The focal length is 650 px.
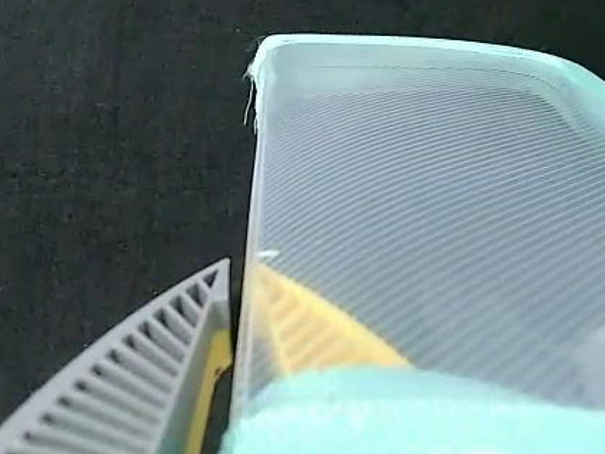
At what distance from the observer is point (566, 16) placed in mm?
230

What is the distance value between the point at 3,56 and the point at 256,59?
0.089 m

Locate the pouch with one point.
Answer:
(447, 214)

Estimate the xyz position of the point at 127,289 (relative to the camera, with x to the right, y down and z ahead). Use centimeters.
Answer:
(-6.2, 2.2, 22.9)

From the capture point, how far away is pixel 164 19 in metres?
0.224

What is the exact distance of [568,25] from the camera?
0.756 feet

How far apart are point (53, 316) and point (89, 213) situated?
3.8 centimetres

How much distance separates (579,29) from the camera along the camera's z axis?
0.757 feet

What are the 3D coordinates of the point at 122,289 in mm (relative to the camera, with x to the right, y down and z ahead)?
(-63, 22, 229)

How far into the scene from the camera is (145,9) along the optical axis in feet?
0.732

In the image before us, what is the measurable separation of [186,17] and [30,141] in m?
0.070

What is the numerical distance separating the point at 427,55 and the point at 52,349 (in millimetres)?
169

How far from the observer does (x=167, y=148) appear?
0.227 metres

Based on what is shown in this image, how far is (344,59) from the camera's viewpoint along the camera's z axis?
8.91 inches

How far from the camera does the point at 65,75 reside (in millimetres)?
224
